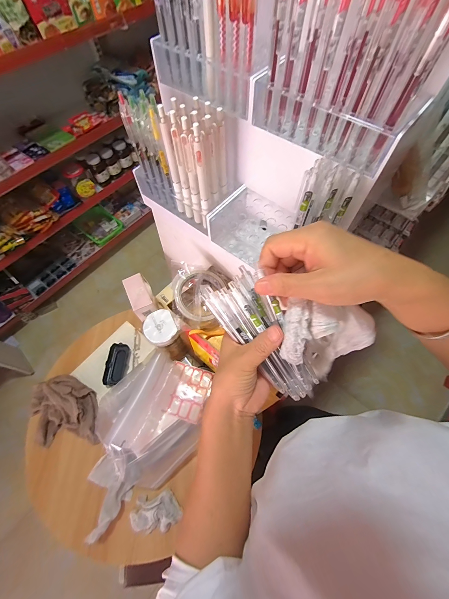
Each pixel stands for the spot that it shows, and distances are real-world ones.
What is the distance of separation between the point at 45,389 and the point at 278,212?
669mm

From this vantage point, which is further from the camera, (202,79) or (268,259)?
(202,79)

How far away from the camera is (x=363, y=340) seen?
0.249 meters

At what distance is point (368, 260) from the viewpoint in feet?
0.654

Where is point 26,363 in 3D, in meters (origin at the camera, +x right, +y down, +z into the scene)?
(-1.037, 0.338, 1.335)

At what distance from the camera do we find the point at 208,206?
331 millimetres

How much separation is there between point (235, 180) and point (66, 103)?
61.54 inches

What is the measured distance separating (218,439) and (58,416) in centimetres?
53.3

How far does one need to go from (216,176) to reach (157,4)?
17.6cm

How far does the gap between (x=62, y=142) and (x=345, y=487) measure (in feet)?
5.082

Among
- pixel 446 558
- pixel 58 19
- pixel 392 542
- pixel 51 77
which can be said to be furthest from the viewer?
pixel 51 77

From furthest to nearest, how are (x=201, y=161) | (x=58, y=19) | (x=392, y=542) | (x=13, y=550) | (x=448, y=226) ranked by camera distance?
1. (x=448, y=226)
2. (x=13, y=550)
3. (x=58, y=19)
4. (x=201, y=161)
5. (x=392, y=542)

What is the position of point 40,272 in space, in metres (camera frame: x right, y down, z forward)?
(-1.036, -0.152, 1.433)

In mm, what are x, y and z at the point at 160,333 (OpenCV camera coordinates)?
(-144, 76, 574)

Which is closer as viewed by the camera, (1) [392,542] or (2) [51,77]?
(1) [392,542]

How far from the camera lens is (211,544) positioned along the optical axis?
9.95 inches

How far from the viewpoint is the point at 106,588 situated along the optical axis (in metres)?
1.046

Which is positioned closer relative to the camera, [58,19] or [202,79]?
[202,79]

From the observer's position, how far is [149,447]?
0.573 m

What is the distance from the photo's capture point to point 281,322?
0.816ft

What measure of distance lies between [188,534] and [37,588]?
1434 mm

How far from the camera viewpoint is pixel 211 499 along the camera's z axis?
0.265 metres

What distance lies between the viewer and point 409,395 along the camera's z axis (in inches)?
46.94
